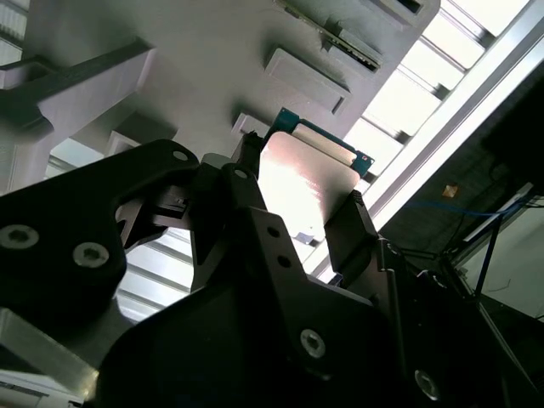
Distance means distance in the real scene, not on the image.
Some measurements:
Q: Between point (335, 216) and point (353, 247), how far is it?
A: That's roughly 25 mm.
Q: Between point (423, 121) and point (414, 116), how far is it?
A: That's roughly 8 mm.
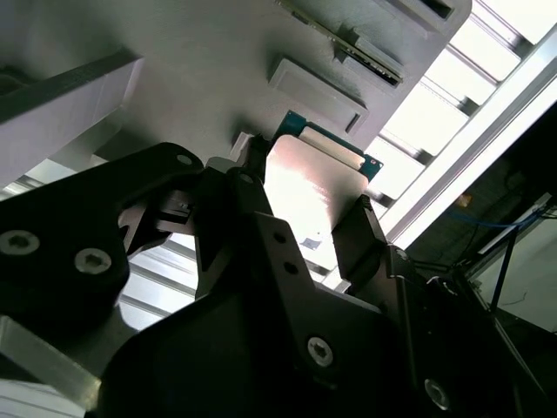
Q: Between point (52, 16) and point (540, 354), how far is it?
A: That's roughly 1960 mm.
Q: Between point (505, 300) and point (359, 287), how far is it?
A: That's roughly 1430 mm.
